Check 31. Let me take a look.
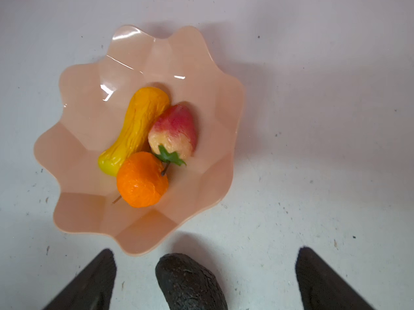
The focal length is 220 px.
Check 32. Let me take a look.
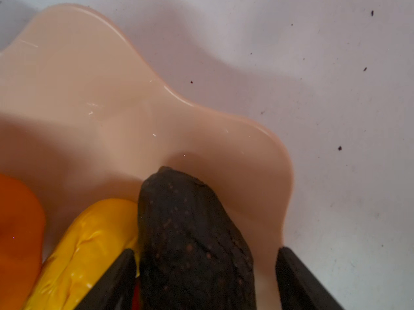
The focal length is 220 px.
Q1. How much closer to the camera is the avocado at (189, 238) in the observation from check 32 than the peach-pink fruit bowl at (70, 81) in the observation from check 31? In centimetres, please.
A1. 21.2 cm

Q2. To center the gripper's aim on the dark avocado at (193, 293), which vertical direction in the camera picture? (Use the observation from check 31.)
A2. down

